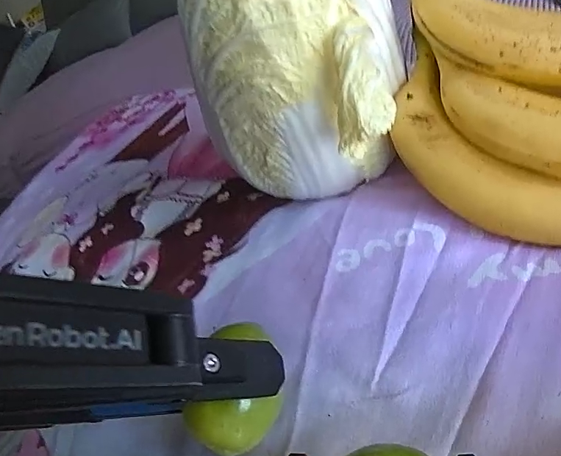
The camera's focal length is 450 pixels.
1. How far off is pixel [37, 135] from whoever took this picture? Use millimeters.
About 995 millimeters.
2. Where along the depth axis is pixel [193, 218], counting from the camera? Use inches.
Around 12.4 inches.
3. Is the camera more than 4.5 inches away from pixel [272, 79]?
Yep
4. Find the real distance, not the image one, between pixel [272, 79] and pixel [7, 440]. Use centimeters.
Around 27.0 centimeters.
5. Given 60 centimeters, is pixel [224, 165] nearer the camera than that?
Yep
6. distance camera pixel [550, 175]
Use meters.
0.182 meters.
